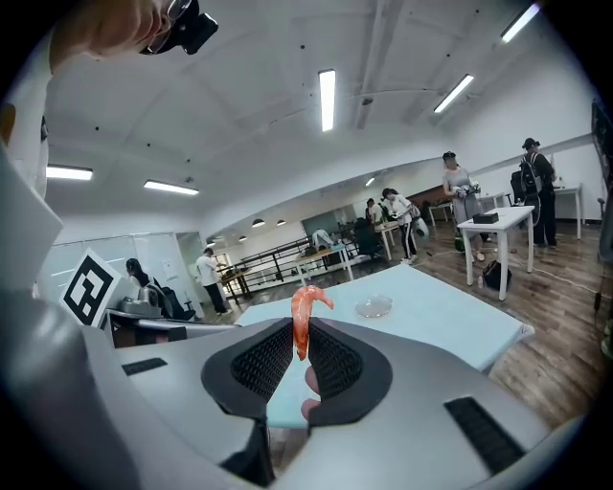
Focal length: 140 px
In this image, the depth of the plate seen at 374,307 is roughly 566 millimetres.
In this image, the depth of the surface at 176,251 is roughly 2904 millimetres.
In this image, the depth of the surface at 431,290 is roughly 498 millimetres.
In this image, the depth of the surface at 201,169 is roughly 2990 millimetres.
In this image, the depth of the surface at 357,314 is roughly 576 millimetres.
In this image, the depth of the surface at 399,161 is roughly 3051 millimetres.
